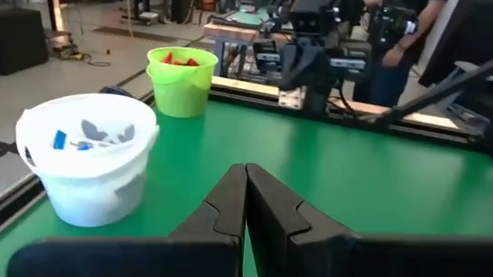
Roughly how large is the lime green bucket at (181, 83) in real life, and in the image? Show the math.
Actual size ≈ 12.1 cm
Edges: (151, 80), (211, 84)
Size in pixels = √((211 - 151)² + (84 - 80)²) = 60 px
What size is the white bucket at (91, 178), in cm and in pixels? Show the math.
Actual size ≈ 17.1 cm
Edges: (86, 94), (86, 226)
Size in pixels = 226 - 94 = 132 px
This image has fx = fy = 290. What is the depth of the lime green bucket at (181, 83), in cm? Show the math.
Depth = focal length × actual size / size in pixels = 290 × 12.1 / 60 = 58.5 cm
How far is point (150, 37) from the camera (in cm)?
477.4
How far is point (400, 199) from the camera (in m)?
0.45
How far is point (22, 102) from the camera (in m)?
2.47
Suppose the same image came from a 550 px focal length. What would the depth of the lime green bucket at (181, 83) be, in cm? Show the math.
Depth = focal length × actual size / size in pixels = 550 × 12.1 / 60 = 110.9 cm
